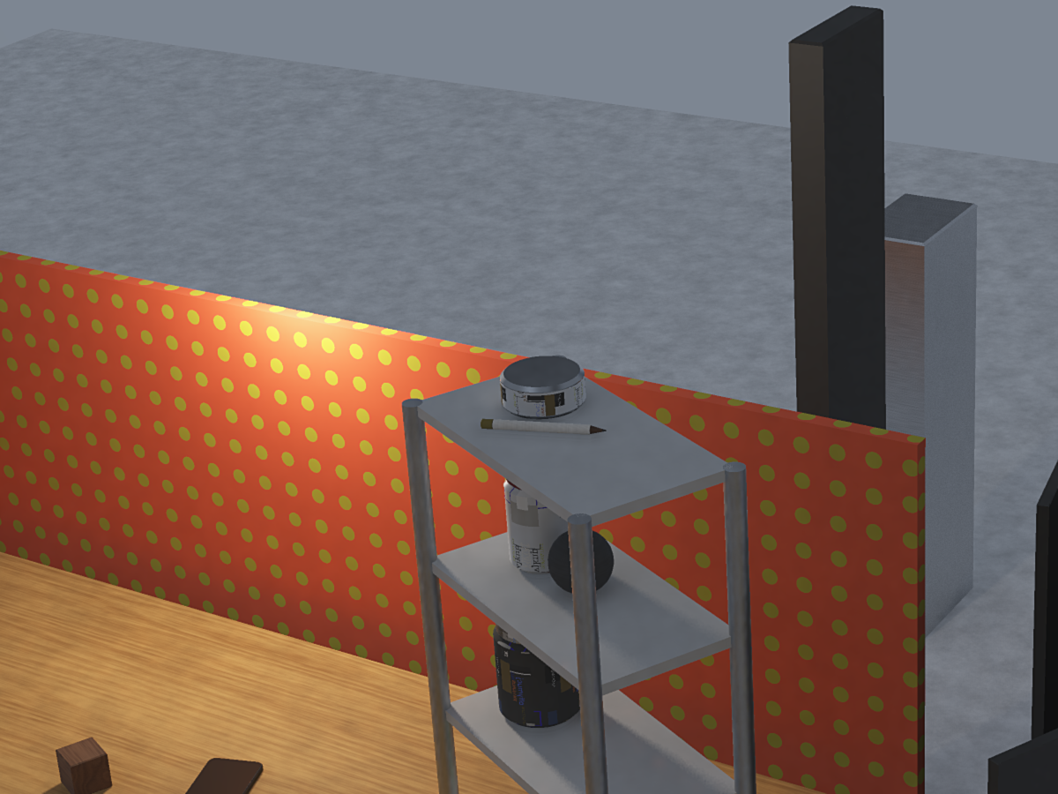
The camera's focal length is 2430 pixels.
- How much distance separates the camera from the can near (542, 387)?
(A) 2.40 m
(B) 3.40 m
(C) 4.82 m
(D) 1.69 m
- A
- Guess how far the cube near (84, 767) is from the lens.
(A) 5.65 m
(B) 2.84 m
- B
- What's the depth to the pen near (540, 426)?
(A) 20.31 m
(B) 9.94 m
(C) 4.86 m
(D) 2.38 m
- D
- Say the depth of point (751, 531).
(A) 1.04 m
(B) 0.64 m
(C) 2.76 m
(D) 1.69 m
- C
